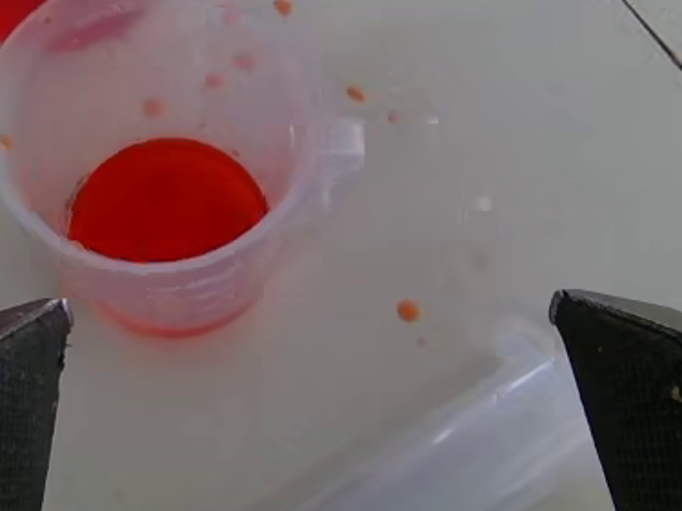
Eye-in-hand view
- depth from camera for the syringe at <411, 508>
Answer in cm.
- around 21.0 centimeters
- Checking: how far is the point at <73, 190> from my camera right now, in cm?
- around 21.2 centimeters
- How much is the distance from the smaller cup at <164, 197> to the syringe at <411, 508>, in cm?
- around 11.8 centimeters
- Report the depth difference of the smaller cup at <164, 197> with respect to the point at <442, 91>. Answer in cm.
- around -5.6 centimeters
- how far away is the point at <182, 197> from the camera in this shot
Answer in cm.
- around 22.0 centimeters
